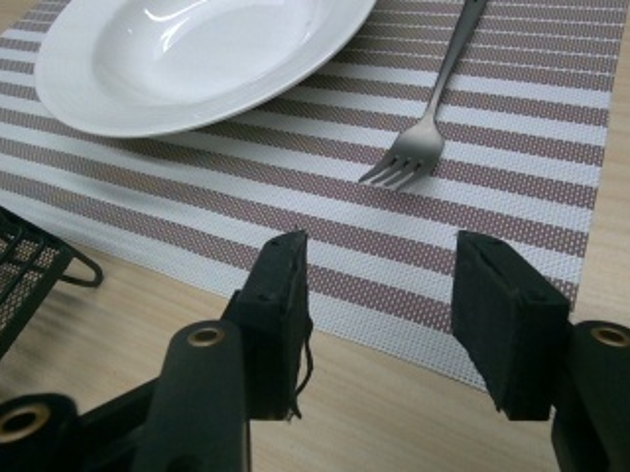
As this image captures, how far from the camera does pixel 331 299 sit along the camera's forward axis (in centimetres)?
17.4

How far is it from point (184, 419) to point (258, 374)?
0.075 ft

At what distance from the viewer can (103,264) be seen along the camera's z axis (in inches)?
8.46

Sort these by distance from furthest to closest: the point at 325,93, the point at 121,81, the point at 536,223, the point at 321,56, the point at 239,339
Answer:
the point at 121,81 → the point at 325,93 → the point at 321,56 → the point at 536,223 → the point at 239,339

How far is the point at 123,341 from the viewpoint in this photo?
0.190m

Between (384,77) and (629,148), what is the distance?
12.3cm

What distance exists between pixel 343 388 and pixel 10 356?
0.154m

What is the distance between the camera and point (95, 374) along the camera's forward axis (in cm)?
18.5

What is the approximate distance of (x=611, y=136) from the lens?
178mm

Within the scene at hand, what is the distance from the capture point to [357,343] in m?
0.162

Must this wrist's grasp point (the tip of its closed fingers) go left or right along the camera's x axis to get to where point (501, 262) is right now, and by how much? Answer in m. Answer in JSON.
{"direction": "right", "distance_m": 0.019}

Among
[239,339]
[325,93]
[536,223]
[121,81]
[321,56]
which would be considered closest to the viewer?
[239,339]

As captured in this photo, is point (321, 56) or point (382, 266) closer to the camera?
point (382, 266)

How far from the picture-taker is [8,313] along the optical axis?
17.6 centimetres

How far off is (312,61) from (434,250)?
0.343 ft

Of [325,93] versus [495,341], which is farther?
[325,93]

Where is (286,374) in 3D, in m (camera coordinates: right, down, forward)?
(-0.005, 0.024, 0.075)

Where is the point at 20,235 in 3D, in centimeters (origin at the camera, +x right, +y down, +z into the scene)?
(-10.9, 0.0, 16.6)

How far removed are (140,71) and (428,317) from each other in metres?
0.236

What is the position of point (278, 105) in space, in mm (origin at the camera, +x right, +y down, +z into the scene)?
(-20, -74, 242)

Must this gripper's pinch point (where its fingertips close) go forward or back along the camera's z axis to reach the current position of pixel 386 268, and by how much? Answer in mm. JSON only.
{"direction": "forward", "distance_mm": 63}

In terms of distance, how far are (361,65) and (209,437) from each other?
0.751 ft

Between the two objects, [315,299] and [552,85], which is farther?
[552,85]

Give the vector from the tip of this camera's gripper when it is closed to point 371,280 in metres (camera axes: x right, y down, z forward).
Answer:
(0.007, 0.012, 0.062)

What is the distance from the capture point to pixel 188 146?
0.243 meters

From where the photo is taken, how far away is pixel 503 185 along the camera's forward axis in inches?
7.06

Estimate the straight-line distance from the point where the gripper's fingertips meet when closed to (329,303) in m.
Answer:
0.066
